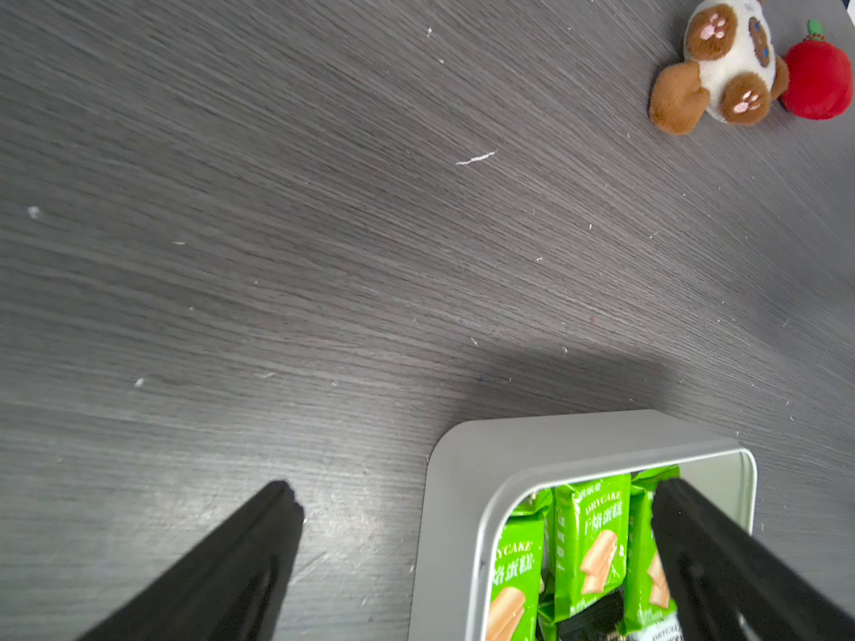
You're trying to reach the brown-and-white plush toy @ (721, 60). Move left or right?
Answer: From what I can see, right.
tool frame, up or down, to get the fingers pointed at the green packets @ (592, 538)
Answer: For pointing at the green packets @ (592, 538), the required vertical shift in gripper coordinates is down.
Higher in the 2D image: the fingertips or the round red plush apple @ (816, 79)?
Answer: The round red plush apple @ (816, 79) is higher in the 2D image.
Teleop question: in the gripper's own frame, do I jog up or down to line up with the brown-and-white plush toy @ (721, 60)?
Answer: You'd move up.
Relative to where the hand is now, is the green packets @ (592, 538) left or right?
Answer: Right, I think.
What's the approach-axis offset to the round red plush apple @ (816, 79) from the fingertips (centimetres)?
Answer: Estimated 28.5 cm.
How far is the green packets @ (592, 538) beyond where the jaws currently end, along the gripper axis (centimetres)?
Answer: Roughly 5.3 cm.
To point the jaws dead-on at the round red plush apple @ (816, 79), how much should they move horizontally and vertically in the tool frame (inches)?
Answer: Shift 11.3 in to the right and 3.6 in up.
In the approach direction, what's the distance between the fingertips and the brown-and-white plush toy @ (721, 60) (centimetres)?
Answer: 21.1 cm more.
